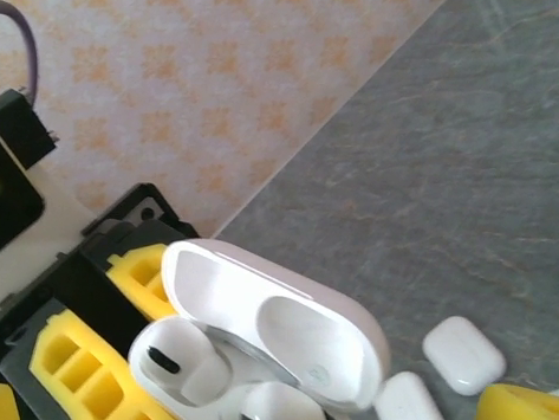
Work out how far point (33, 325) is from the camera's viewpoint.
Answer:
14 centimeters
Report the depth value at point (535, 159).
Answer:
45 centimeters
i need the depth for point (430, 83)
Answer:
61 centimeters
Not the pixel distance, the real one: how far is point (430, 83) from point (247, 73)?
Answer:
27 centimeters
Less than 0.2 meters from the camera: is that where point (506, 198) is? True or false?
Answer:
false
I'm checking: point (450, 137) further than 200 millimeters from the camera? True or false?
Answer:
true
